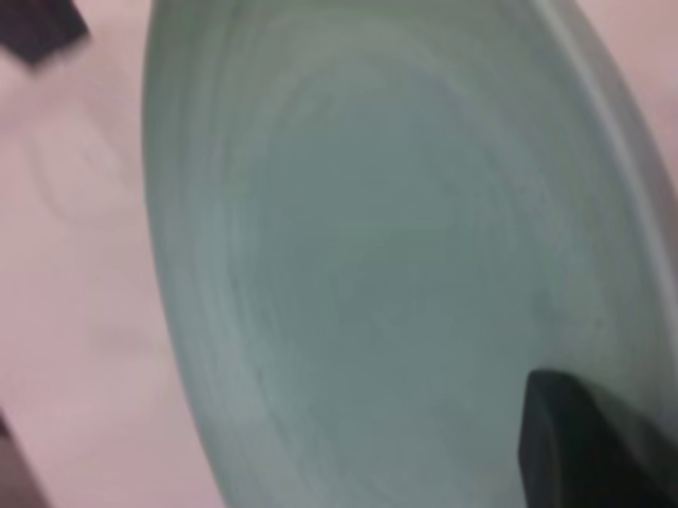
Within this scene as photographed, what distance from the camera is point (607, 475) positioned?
9.0 centimetres

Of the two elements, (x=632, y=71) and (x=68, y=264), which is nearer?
(x=632, y=71)

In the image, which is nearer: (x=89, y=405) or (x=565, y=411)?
(x=565, y=411)

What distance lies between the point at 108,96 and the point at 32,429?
9.73 inches

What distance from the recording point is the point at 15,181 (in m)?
0.482

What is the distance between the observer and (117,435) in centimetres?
35.5

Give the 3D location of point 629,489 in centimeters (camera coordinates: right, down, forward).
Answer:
(4.0, 3.1, 8.7)

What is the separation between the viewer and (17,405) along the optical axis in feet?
1.249

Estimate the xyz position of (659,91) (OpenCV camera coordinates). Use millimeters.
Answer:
(181, -94, 362)

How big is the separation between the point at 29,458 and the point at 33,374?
5.2cm

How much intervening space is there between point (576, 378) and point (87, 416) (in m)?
0.308

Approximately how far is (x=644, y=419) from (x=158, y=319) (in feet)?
1.041

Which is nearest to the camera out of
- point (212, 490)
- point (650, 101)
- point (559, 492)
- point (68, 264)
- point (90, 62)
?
point (559, 492)

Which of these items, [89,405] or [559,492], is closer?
[559,492]

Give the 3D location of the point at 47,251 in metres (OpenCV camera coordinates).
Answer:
(-0.193, -0.005, 0.438)

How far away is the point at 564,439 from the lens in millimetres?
99

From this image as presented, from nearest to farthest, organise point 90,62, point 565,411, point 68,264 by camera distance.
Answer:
point 565,411 → point 68,264 → point 90,62

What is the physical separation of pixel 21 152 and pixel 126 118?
9.4 centimetres

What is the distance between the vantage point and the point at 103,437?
35.6cm

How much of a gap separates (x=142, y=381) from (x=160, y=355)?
0.017 m

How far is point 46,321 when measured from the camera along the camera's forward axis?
40.8 centimetres

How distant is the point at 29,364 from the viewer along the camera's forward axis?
39.4 centimetres

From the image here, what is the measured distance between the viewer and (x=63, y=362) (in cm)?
38.8
